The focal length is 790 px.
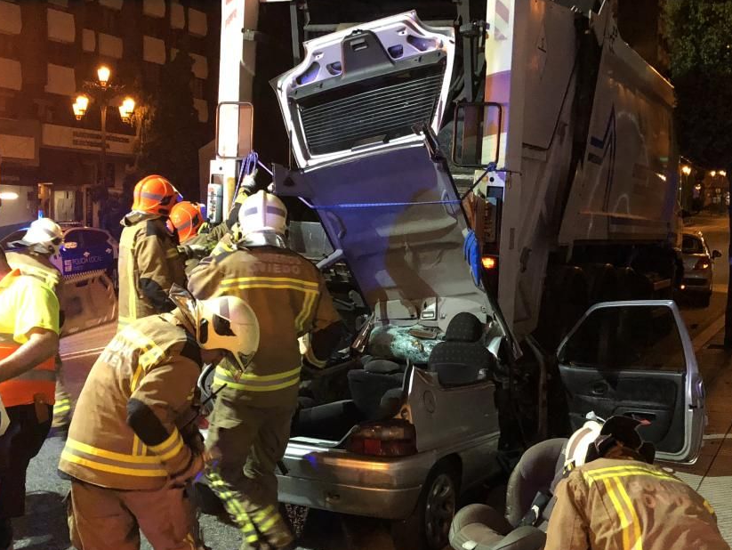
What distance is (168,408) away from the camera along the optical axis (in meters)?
2.63

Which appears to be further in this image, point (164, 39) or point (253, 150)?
point (164, 39)

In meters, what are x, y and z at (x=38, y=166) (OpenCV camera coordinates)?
(-10.68, -3.53, 25.90)

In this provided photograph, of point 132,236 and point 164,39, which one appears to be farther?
point 164,39

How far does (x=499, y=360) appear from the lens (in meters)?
4.82

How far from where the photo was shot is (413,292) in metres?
5.86

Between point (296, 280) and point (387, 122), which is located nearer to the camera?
point (296, 280)

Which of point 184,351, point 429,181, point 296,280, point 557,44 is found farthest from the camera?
point 557,44

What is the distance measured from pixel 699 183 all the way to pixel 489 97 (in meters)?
30.9

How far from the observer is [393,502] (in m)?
3.74

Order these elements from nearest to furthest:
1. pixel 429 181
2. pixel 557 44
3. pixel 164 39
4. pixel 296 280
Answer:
pixel 296 280, pixel 429 181, pixel 557 44, pixel 164 39

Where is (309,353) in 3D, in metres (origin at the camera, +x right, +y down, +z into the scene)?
(-0.30, 0.42, 4.24)

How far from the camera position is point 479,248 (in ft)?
16.4

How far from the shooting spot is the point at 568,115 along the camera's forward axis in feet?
20.8

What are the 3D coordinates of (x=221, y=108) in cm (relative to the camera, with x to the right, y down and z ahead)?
(-109, -126, 594)

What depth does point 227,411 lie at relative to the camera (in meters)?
3.73

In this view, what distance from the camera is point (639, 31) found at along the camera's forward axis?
3510cm

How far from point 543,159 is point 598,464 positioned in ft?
13.5

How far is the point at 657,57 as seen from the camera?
3598 cm

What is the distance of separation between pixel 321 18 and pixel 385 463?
3.75 m

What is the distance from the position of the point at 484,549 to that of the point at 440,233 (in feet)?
9.31

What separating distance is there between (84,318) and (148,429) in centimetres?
716

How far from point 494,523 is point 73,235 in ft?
33.2
